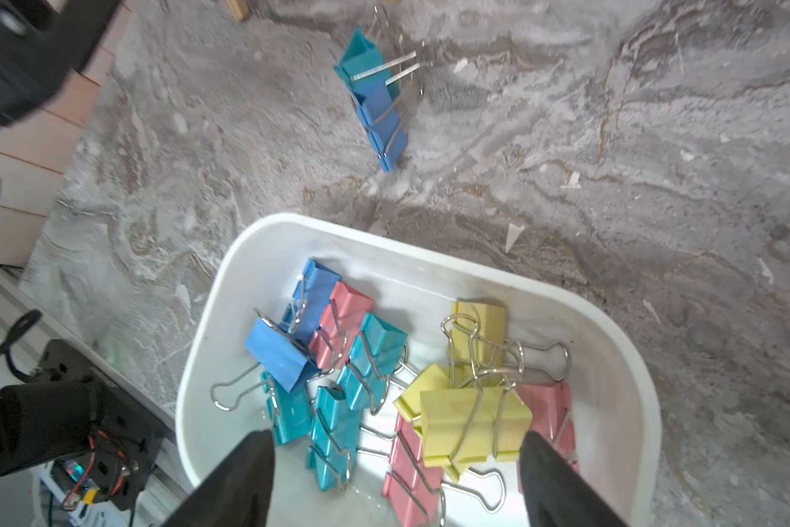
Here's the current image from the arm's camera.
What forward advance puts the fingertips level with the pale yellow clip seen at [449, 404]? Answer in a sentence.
The along-axis distance from the fingertips to the pale yellow clip seen at [449, 404] works out to 65mm.
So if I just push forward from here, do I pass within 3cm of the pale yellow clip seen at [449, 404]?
no
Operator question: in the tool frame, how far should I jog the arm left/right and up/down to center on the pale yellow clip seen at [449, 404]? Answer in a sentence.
To line the gripper up with the pale yellow clip seen at [449, 404] in its own frame, it should move 26mm right and 59mm down.
